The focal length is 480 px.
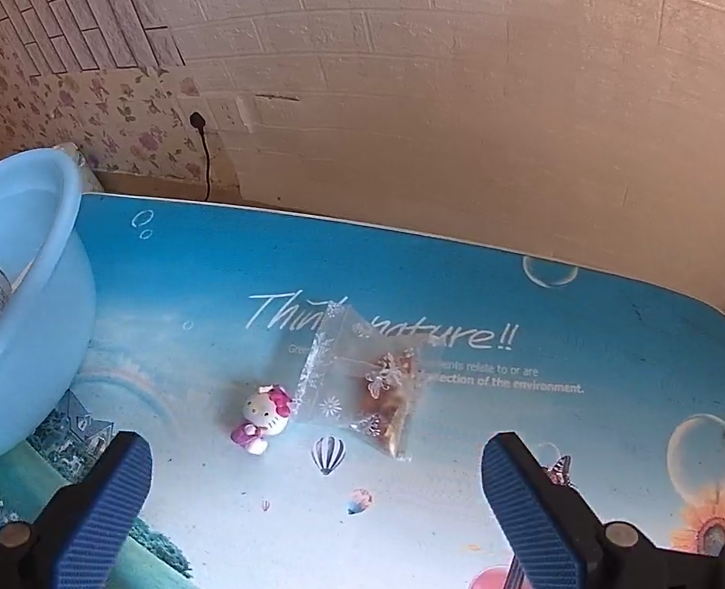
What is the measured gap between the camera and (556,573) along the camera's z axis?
72 mm

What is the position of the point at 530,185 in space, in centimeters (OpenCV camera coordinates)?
(27.7, -17.7, 73.0)

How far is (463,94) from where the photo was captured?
25.57 inches

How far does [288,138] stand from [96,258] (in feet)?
2.003

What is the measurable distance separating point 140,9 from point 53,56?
0.423m

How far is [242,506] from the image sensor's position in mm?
211

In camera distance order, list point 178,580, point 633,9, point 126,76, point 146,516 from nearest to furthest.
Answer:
point 178,580
point 146,516
point 633,9
point 126,76

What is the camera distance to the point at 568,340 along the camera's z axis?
0.242m

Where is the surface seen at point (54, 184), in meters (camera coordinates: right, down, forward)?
(-0.216, -0.080, 0.279)

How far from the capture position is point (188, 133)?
0.998 m

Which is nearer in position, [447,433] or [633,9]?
[447,433]

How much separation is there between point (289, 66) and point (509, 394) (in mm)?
693

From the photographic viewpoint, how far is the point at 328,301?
0.281 metres

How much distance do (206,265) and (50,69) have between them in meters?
1.139

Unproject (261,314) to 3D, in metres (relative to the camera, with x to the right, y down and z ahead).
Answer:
(-0.061, 0.012, 0.282)

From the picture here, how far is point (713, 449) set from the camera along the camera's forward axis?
18.8 centimetres

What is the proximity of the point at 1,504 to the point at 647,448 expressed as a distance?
380mm

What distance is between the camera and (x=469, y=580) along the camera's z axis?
0.178 metres

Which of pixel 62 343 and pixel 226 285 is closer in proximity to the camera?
pixel 62 343

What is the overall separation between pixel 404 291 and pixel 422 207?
2.082ft

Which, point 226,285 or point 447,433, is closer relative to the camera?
point 447,433

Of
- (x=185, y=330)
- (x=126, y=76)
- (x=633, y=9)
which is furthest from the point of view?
(x=126, y=76)

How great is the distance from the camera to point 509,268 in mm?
276
